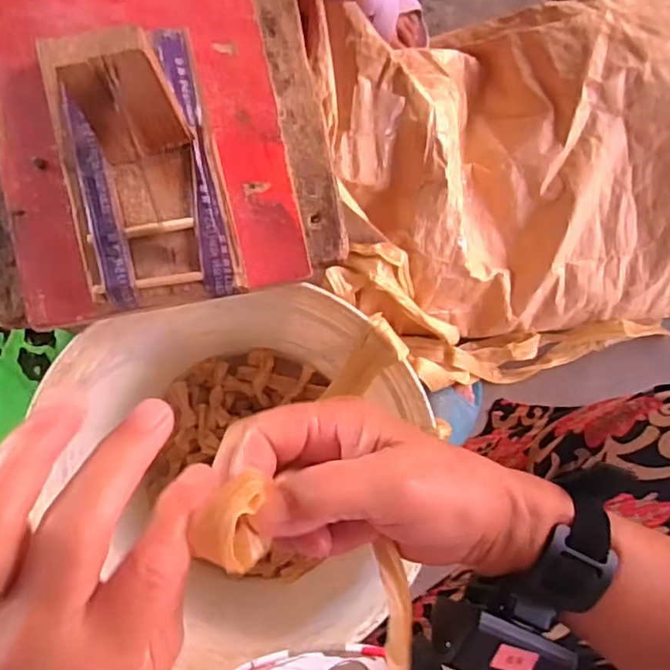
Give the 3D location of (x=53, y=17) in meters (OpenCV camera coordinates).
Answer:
(-0.170, -0.191, 0.403)

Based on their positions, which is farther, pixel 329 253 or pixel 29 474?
pixel 329 253

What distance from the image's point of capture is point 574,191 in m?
0.75

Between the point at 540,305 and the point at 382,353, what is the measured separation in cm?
41.0

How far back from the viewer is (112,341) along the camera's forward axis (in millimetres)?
492

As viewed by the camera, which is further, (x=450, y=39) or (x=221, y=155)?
(x=450, y=39)

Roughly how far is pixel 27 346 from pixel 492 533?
515 mm

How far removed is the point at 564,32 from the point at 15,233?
66.9cm

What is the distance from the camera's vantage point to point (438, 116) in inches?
26.70

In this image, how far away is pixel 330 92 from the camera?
2.219ft

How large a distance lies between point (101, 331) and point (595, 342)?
66.1 cm

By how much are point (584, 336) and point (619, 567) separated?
0.63 metres

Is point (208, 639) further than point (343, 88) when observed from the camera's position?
No

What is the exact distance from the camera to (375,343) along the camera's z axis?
462 millimetres

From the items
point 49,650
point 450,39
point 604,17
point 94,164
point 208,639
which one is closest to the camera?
point 49,650

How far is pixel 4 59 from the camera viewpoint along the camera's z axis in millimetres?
397

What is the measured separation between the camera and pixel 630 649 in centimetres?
27.7

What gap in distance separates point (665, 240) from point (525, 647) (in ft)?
2.14

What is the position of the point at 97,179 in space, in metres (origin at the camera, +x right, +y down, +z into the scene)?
(-0.133, -0.086, 0.366)

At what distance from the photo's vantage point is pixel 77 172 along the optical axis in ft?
1.20

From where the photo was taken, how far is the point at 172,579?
0.21m

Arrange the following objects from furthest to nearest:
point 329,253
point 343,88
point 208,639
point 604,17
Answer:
point 604,17 → point 343,88 → point 208,639 → point 329,253

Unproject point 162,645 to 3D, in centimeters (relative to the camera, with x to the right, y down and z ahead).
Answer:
(-6.4, 11.9, 22.7)
